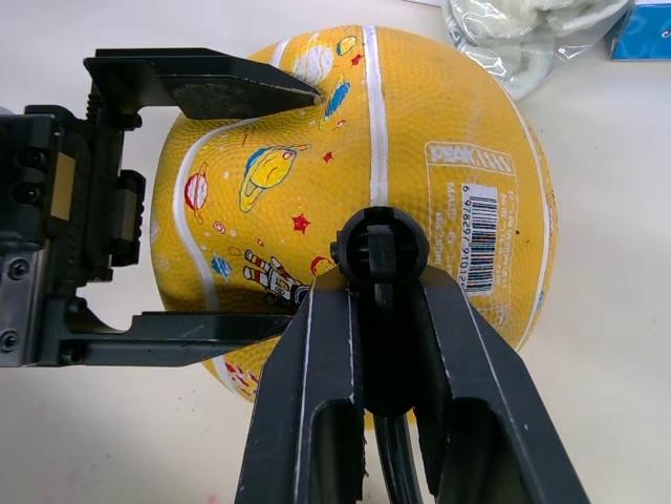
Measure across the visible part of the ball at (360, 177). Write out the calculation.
Actual size ≈ 13.8 cm
Edges: (162, 156), (552, 199)
Size in pixels = √((552 − 162)² + (199 − 156)²) = 392 px
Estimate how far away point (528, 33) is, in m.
0.306
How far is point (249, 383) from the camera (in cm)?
14.0
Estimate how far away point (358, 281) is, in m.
0.082
